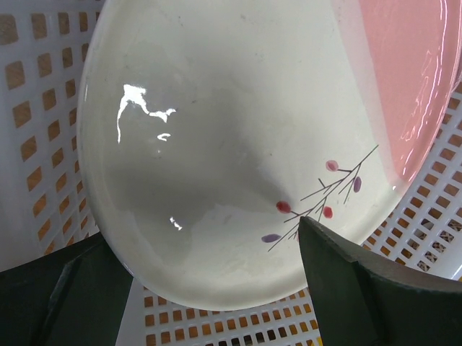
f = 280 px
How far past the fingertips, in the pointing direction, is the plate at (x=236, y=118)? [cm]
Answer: 1.6 cm
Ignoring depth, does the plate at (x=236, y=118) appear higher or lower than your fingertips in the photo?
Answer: higher
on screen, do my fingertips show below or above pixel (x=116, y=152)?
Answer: below
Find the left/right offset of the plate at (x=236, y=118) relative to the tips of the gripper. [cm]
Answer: 0.9 cm right
